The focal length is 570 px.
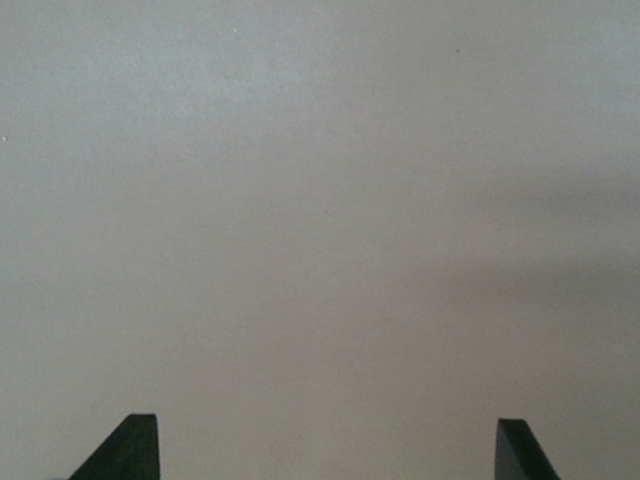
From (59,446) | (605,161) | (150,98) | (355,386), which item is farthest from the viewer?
(59,446)

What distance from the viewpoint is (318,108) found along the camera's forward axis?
61.6cm

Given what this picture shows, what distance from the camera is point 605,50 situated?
22.39 inches

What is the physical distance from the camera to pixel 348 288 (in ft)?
2.143

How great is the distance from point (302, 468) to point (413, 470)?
0.136m

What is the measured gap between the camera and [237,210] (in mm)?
649

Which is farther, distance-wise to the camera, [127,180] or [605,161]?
[127,180]

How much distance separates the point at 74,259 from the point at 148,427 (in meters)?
0.582

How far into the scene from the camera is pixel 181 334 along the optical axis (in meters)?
0.687

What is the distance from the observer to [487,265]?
0.629 metres

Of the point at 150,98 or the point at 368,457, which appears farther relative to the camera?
the point at 368,457

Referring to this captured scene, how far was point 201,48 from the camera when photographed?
617mm

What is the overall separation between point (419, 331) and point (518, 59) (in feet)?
1.038

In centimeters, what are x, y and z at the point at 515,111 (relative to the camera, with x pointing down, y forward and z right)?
(-13.6, 59.2, 20.7)

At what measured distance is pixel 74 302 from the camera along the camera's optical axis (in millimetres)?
695

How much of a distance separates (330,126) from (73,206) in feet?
1.007

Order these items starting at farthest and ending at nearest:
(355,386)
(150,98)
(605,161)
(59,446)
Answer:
(59,446), (355,386), (150,98), (605,161)

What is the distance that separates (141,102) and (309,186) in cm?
20.5

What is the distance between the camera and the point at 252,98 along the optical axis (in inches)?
24.50

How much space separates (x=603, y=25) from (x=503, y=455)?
22.23 inches

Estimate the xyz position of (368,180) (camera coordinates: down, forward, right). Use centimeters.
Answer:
(-6.5, 62.5, 5.4)

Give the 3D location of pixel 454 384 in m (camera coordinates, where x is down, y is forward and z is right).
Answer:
(0.170, 0.662, 0.158)

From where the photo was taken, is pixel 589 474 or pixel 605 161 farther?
pixel 589 474
